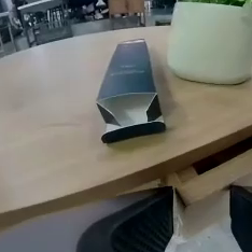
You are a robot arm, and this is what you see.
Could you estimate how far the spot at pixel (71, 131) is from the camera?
135 millimeters.

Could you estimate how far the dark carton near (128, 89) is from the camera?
122 millimeters.

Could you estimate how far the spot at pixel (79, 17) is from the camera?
3179 millimeters.

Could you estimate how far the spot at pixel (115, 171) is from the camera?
99 millimeters.

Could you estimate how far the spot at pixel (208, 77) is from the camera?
144 millimeters.

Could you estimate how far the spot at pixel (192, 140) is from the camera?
101 millimeters.

